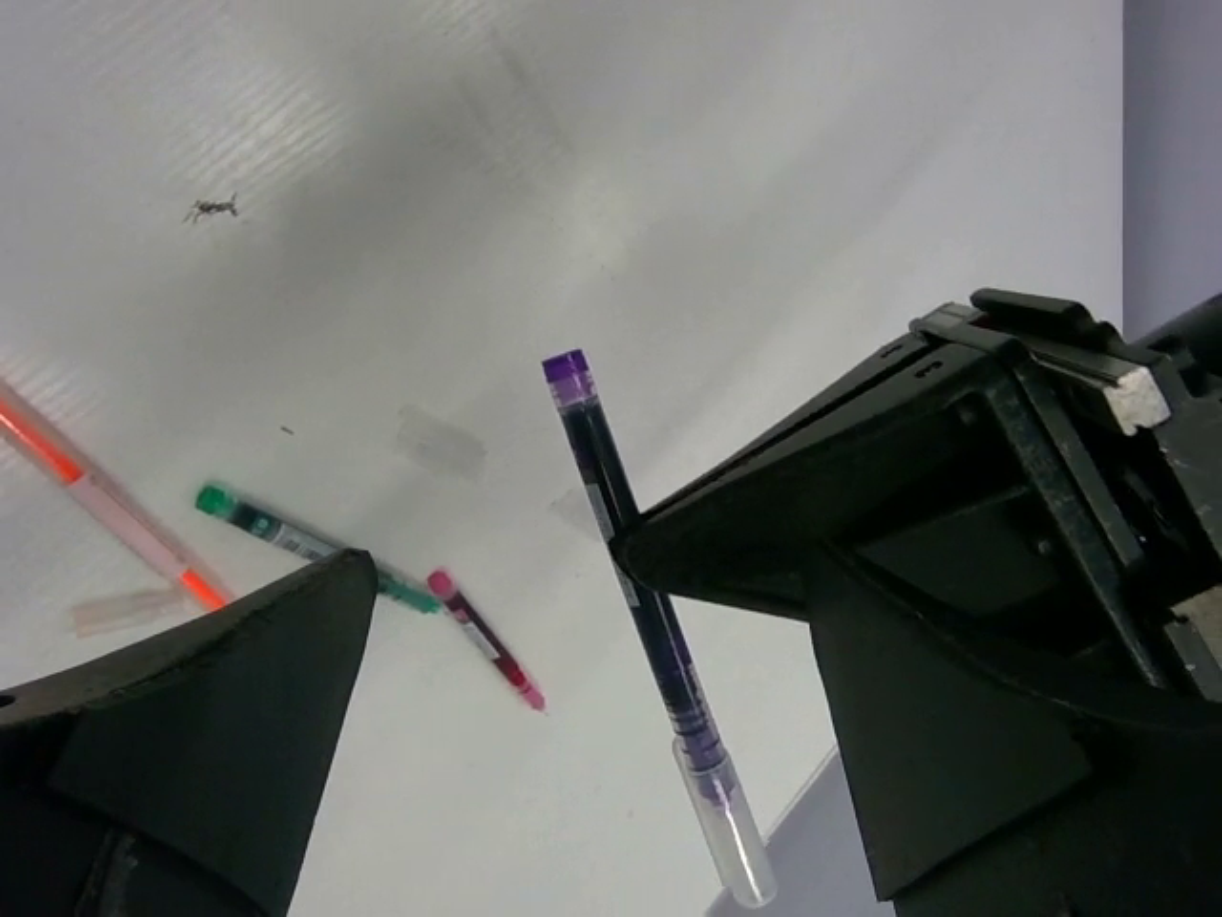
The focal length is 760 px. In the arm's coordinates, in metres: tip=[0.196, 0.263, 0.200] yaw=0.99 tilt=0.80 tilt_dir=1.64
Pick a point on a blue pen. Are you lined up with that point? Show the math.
Blue pen: pixel (718, 801)
Where the gripper would land, going straight down: (299, 369)
Gap right in the picture: about 0.024 m
Gap up in the picture: about -0.069 m
Picture right, in the arm's axes = (cos(yaw), sin(yaw)) = (cos(0.99), sin(0.99)) = (0.549, 0.836)
Picture up, in the arm's axes = (-sin(yaw), cos(yaw)) = (-0.836, 0.549)
Move = gap right * picture right + gap up * picture up = 0.024 * (0.549, 0.836) + (-0.069) * (-0.836, 0.549) = (0.071, -0.018) m
Goal = tip + move = (0.196, 0.263) + (0.071, -0.018) = (0.267, 0.245) m
Distance to move = sqrt(0.071^2 + (-0.018)^2) = 0.073 m
Lined up (within 0.02 m)? 0.073 >= 0.02, so no
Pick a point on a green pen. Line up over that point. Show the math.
Green pen: pixel (218, 501)
Where the gripper would land, going straight down: (299, 369)
Gap right in the picture: about -0.038 m
Gap up in the picture: about -0.039 m
Picture right, in the arm's axes = (cos(yaw), sin(yaw)) = (cos(0.99), sin(0.99)) = (0.549, 0.836)
Picture up, in the arm's axes = (-sin(yaw), cos(yaw)) = (-0.836, 0.549)
Move = gap right * picture right + gap up * picture up = -0.038 * (0.549, 0.836) + (-0.039) * (-0.836, 0.549) = (0.012, -0.053) m
Goal = tip + move = (0.196, 0.263) + (0.012, -0.053) = (0.208, 0.210) m
Distance to move = sqrt(0.012^2 + (-0.053)^2) = 0.054 m
Lined up already (within 0.02 m)? 0.054 >= 0.02, so no
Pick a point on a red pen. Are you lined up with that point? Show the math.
Red pen: pixel (443, 583)
Where the gripper would land, going straight down: (299, 369)
Gap right in the picture: about 0.044 m
Gap up in the picture: about -0.110 m
Picture right, in the arm's axes = (cos(yaw), sin(yaw)) = (cos(0.99), sin(0.99)) = (0.549, 0.836)
Picture up, in the arm's axes = (-sin(yaw), cos(yaw)) = (-0.836, 0.549)
Move = gap right * picture right + gap up * picture up = 0.044 * (0.549, 0.836) + (-0.110) * (-0.836, 0.549) = (0.116, -0.024) m
Goal = tip + move = (0.196, 0.263) + (0.116, -0.024) = (0.312, 0.239) m
Distance to move = sqrt(0.116^2 + (-0.024)^2) = 0.118 m
Lined up (within 0.02 m)? 0.118 >= 0.02, so no
